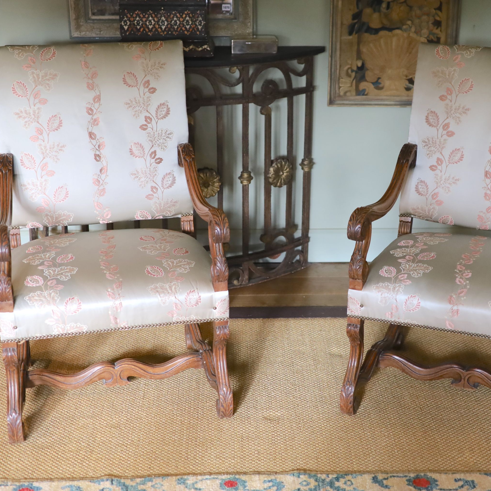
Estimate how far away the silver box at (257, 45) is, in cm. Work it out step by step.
Edge pixels: (231, 44), (278, 44)
Actual size ≈ 18.1 cm
Apparent size = 278 − 231 = 47 px
Focal length ≈ 640 px
Distance from the camera = focal length × actual size / apparent size = 640 × 18.1 / 47 = 246.5 cm
